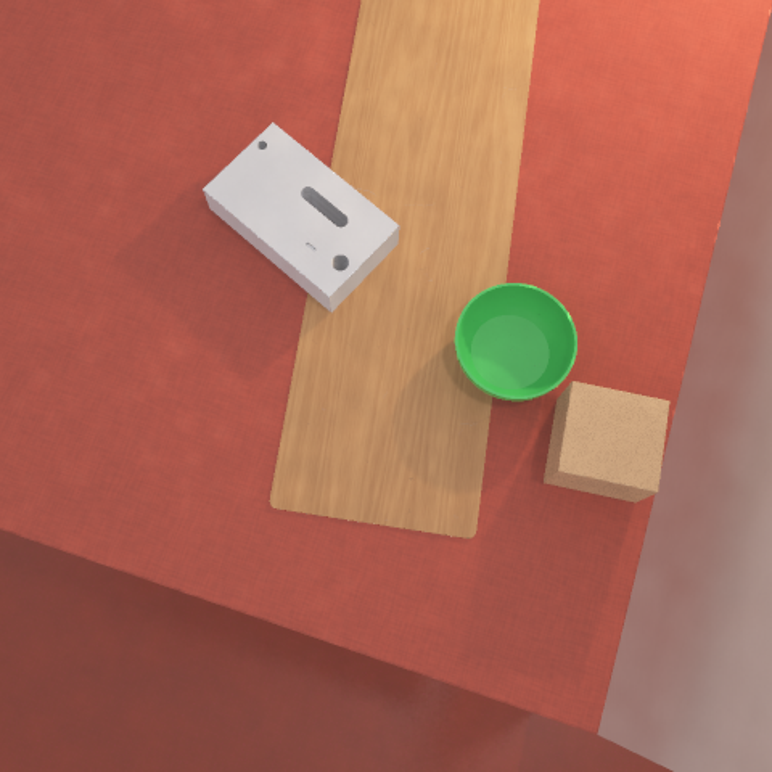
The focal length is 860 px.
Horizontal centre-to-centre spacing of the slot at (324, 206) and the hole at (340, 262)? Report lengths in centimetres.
6
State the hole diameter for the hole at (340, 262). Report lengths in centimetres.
2
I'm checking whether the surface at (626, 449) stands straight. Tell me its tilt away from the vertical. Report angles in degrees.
90
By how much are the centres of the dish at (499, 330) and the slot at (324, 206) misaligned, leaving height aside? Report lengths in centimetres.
24
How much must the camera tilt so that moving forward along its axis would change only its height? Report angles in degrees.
15
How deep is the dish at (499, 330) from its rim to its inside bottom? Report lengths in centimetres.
4
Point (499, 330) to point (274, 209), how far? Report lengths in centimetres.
26
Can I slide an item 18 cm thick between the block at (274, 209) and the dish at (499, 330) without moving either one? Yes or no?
No
